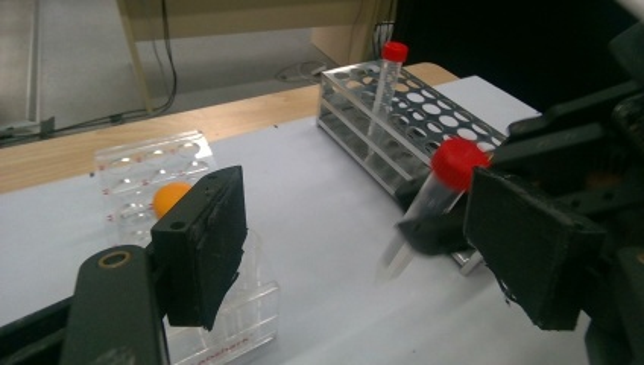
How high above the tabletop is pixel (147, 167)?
0.07 m.

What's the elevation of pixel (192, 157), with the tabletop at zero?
0.07 m.

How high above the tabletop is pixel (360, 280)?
0.00 m.

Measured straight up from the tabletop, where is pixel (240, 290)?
0.07 m.

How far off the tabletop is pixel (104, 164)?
0.07 m.

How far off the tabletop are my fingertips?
0.17 m.

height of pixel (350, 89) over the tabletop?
0.07 m.

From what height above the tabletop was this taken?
0.24 m.

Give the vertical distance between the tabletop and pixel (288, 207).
0.00 m.

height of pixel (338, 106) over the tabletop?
0.04 m.

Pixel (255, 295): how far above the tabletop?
0.07 m.

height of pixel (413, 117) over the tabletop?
0.07 m.

